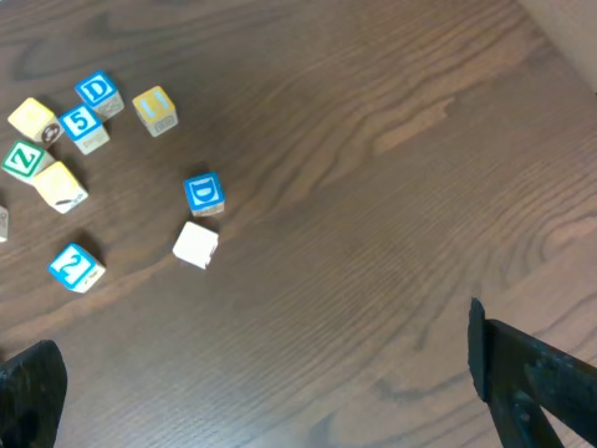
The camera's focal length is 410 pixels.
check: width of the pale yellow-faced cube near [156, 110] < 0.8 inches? no
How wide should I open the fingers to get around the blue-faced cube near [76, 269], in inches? 1.5 inches
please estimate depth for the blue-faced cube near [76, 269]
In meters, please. 0.343 meters
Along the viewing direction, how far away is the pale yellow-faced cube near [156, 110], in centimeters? 39.0 centimeters
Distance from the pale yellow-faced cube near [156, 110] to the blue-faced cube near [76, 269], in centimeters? 16.6 centimeters
